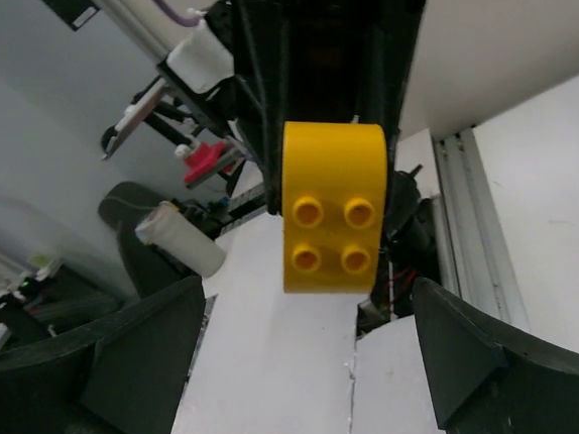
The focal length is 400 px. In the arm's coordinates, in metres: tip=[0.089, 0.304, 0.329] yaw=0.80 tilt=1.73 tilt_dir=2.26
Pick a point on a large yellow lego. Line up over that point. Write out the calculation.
Large yellow lego: at (335, 163)
Where the gripper would land: below the image
Error right in the image ≈ 0.036 m
Error up in the image ≈ 0.004 m
Image right, in the arm's axes = (cos(yaw), sin(yaw)) = (cos(0.80), sin(0.80)) = (0.697, 0.717)
Image up, in the arm's axes = (-sin(yaw), cos(yaw)) = (-0.717, 0.697)
Move = error right · image right + error up · image up = 0.036 · (0.697, 0.717) + 0.004 · (-0.717, 0.697) = (0.022, 0.029) m
Target = tip + move = (0.089, 0.304) + (0.022, 0.029) = (0.111, 0.333) m
Length of the move = √(0.022² + 0.029²) = 0.036 m
Lined up to begin with (within 0.02 m)? 0.036 ≥ 0.02, so no
